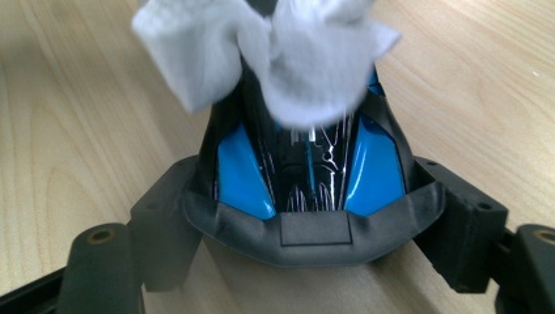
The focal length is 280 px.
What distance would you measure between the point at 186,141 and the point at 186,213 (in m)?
0.06

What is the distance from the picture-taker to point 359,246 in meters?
0.06

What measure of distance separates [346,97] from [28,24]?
198 mm

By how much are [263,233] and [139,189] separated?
0.07 metres

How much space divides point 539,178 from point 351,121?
0.287 ft

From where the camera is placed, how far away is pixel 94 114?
12.9cm

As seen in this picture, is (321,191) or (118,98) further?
(118,98)

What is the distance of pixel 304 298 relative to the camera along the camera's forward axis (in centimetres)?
8.9

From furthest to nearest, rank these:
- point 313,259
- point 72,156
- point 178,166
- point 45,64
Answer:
point 45,64 > point 72,156 > point 178,166 > point 313,259

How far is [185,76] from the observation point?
6.8cm

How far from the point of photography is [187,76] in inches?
2.70

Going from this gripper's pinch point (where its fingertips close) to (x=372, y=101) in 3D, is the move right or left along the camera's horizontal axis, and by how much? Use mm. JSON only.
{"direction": "right", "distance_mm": 20}

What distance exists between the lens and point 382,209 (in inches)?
2.59

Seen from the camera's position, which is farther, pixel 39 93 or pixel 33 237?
pixel 39 93

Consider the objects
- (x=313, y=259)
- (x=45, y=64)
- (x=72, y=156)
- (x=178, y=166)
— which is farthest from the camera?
(x=45, y=64)

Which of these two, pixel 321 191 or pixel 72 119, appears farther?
pixel 72 119

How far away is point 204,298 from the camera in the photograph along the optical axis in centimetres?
9.0

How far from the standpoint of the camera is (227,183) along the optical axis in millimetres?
72

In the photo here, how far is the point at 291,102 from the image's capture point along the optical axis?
7.0cm

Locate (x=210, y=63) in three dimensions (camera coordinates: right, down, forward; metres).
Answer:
(-0.016, -0.024, 0.071)

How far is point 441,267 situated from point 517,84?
0.12 metres

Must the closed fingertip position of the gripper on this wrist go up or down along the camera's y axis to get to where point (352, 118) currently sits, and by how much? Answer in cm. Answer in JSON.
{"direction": "up", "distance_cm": 2.0}

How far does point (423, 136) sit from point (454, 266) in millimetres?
68

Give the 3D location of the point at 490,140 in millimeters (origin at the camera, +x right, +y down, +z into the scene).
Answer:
(90, -7, 119)

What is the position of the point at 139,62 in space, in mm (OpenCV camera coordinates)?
(-71, -50, 147)

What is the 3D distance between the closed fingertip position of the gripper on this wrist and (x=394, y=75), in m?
0.07

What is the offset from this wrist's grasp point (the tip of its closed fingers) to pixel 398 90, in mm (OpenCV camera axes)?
(49, -40, 22)
